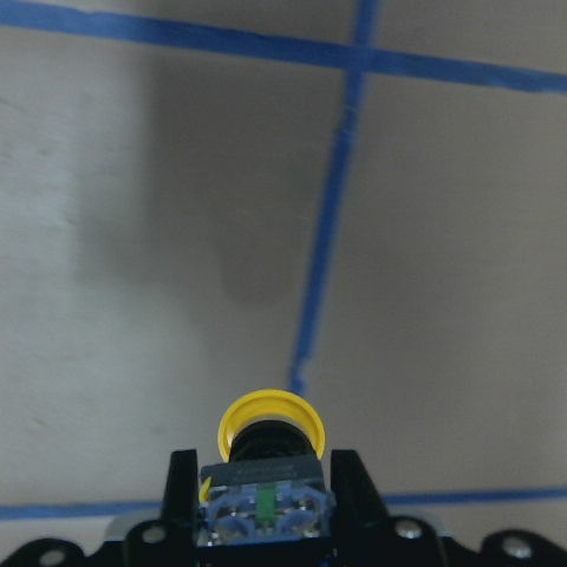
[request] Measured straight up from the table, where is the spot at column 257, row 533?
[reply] 14.8 cm
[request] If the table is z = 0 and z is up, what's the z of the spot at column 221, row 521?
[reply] 14.3 cm
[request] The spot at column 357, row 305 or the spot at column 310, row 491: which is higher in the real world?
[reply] The spot at column 310, row 491
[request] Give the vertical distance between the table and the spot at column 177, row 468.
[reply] 12.5 cm
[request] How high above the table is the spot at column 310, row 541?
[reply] 15.2 cm
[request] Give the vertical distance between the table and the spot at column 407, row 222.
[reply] 0.0 cm
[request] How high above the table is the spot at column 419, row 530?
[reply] 16.3 cm
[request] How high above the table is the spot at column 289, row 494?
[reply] 13.8 cm
